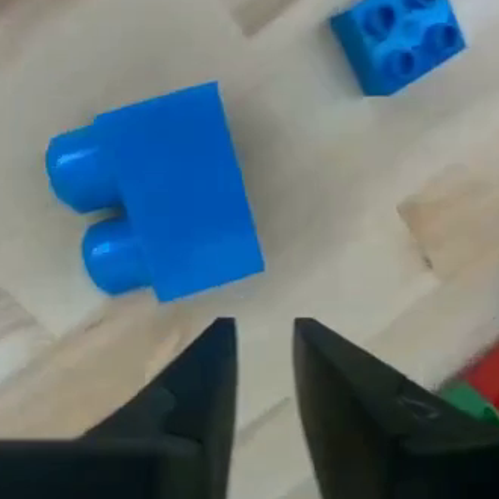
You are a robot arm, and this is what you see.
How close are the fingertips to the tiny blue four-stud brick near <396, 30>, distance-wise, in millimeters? 112 millimeters.
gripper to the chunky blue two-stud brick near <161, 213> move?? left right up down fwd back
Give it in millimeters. Left 29 millimeters, up 14 millimeters, forward 50 millimeters.
